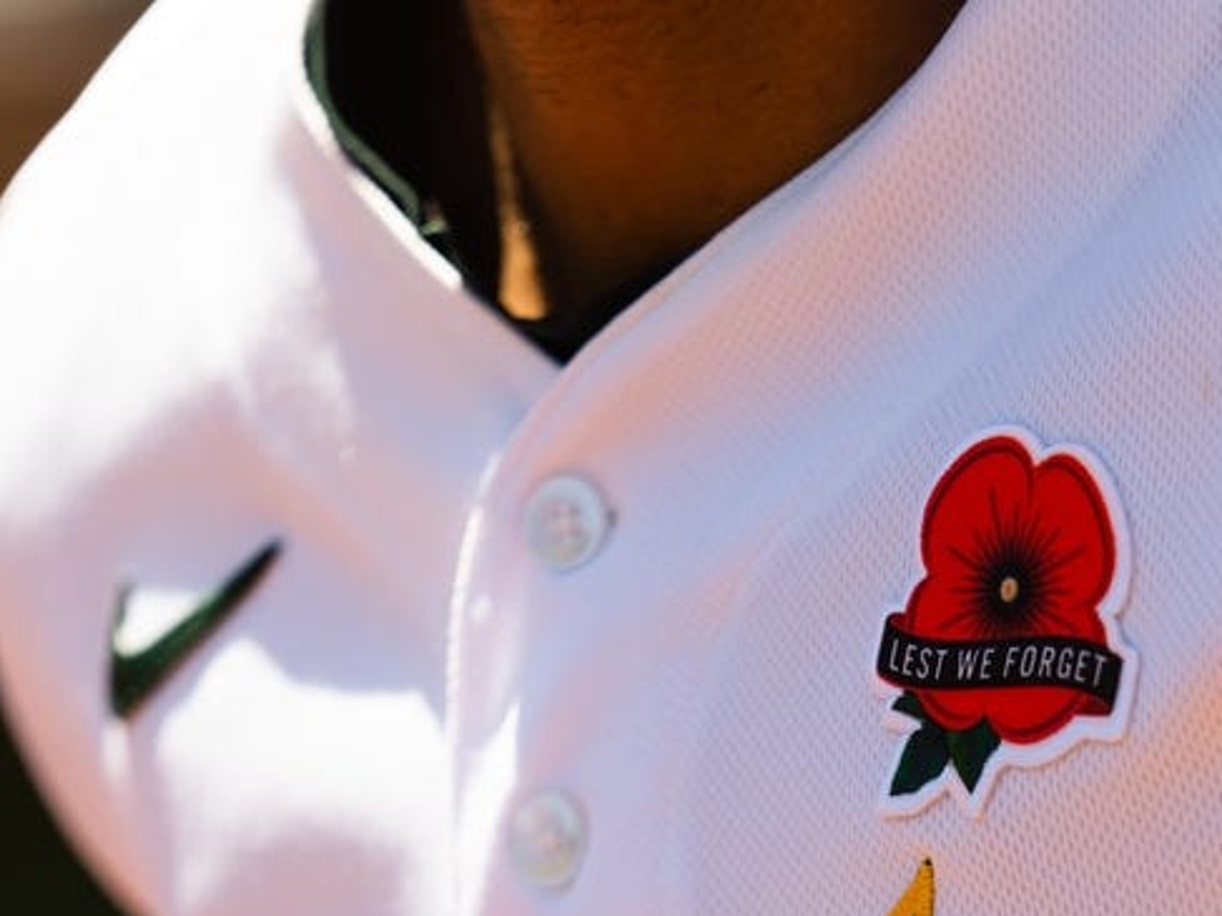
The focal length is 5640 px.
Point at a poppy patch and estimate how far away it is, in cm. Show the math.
Position in the image: (1007, 623)
Edges: (959, 796), (1060, 447)
Size in the image = √((1060 − 959)² + (796 − 447)²) = 363 px
Real size ≈ 7.0 cm
Distance from the camera = focal length × real size ÷ size in the image = 5640 × 7.0 ÷ 363 = 108.8 cm
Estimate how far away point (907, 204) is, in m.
1.123
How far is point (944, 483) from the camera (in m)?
1.103
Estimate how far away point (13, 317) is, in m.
1.440
